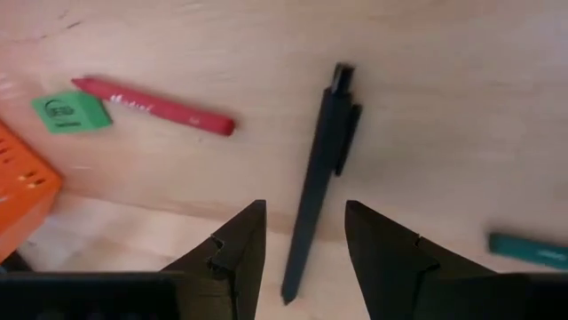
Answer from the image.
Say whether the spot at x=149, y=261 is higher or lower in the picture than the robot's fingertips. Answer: lower
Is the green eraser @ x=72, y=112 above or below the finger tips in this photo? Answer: above
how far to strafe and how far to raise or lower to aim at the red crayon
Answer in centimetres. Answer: left by 5.8 cm, then up by 3.2 cm
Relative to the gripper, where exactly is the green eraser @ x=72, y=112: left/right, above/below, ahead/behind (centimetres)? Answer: left by 12.3 cm, then up by 2.7 cm, then forward by 5.7 cm
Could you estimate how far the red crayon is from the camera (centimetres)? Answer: 12.6 cm
